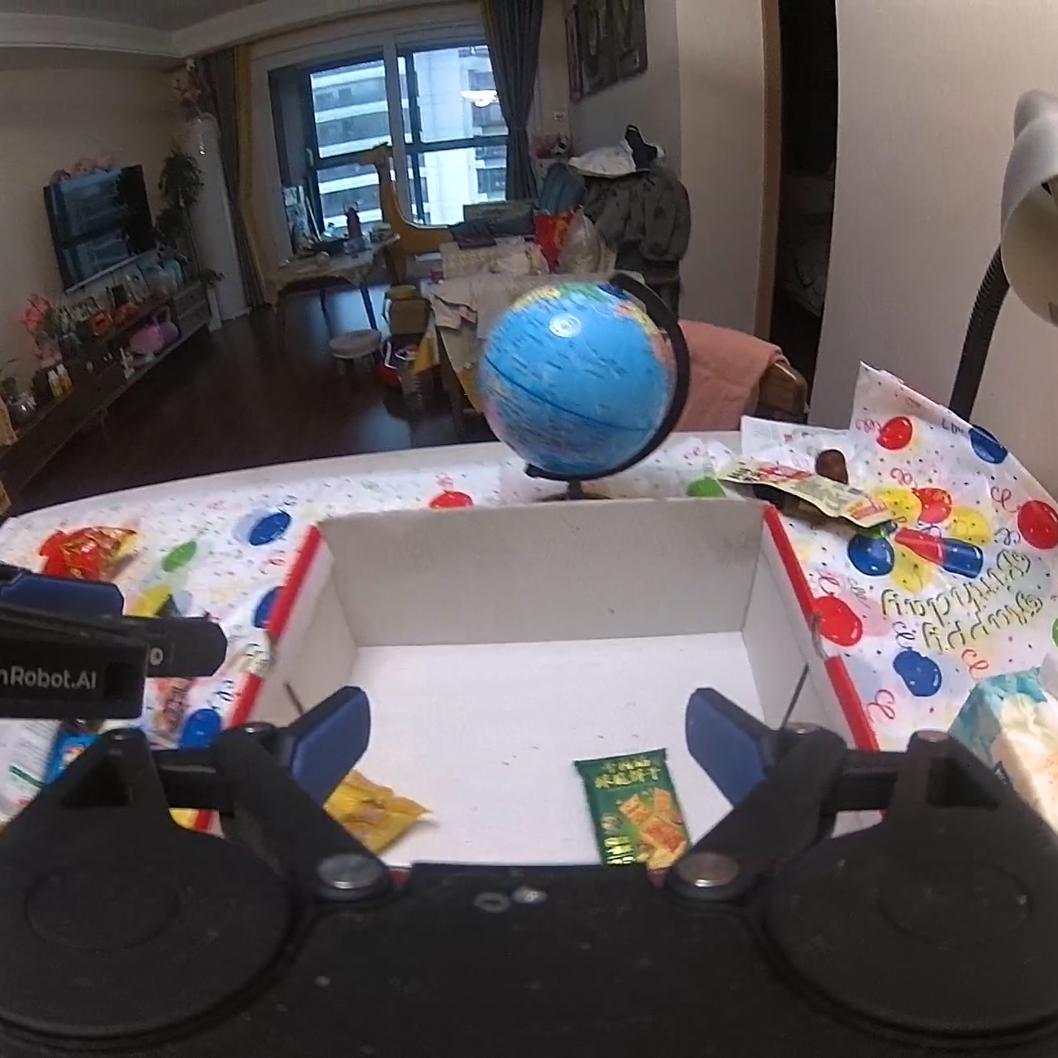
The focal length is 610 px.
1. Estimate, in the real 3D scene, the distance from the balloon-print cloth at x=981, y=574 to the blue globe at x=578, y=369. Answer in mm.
359 millimetres.
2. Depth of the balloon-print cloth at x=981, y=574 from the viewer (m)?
0.390 metres.
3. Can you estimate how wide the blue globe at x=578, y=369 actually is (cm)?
13.0 centimetres.
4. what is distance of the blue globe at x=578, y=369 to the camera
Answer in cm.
35.7 centimetres.
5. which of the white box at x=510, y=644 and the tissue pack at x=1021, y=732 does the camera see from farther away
The white box.
